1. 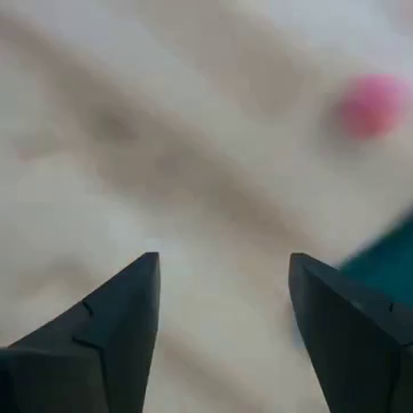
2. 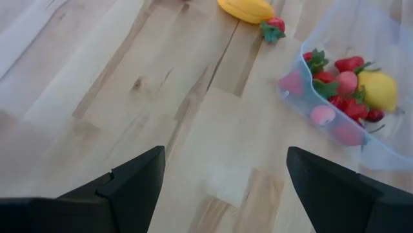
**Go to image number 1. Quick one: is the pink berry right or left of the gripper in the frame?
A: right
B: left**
A

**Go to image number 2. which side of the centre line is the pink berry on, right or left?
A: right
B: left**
A

